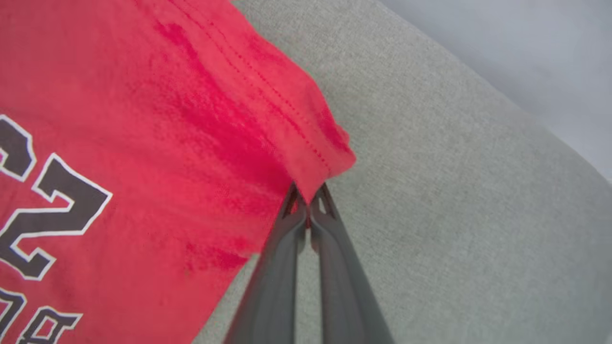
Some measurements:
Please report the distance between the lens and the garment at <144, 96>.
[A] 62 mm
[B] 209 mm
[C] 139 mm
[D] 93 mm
[C]
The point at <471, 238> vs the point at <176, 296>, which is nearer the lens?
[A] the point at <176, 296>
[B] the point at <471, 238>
[A]
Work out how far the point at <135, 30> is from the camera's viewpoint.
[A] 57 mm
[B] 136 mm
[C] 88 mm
[B]
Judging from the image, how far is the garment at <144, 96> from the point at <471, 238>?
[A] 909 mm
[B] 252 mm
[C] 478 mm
[B]
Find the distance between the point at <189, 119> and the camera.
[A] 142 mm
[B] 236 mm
[A]
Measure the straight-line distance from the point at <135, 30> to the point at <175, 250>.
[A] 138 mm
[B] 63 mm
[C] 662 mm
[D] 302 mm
[A]
